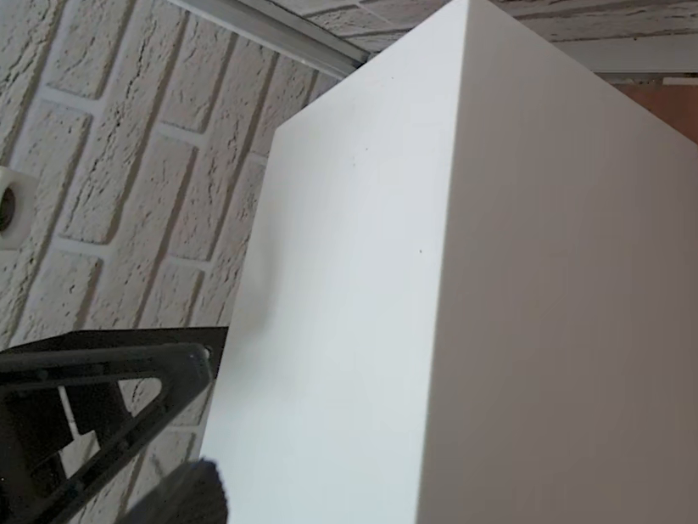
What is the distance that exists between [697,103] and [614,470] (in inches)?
6.84

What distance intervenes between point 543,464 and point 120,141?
0.505 metres

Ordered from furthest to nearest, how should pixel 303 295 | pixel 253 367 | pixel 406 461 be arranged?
pixel 253 367 > pixel 303 295 > pixel 406 461

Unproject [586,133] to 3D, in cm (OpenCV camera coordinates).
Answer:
(8.8, -4.4, 19.6)

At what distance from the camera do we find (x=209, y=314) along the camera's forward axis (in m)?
0.642

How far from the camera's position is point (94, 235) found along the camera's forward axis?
586 mm

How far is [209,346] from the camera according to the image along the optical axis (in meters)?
0.300

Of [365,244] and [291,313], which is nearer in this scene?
[365,244]

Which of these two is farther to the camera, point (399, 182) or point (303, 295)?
point (303, 295)

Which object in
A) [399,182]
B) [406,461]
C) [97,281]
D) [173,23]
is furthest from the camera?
[97,281]

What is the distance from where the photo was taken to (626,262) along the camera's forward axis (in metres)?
0.199

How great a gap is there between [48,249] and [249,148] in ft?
0.605

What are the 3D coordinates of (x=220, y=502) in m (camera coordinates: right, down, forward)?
(-0.020, 0.037, 0.114)

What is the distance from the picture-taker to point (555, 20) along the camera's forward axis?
311 mm

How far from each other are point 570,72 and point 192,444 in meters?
0.580

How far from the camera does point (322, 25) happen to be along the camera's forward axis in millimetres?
546

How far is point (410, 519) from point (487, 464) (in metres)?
0.025

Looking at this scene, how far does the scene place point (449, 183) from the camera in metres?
0.163

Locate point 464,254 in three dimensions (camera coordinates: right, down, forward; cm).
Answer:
(3.3, -0.2, 16.2)

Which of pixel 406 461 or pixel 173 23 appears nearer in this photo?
pixel 406 461

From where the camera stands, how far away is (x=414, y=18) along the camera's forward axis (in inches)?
16.30

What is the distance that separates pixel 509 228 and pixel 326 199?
0.087 m

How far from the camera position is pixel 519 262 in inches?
6.77
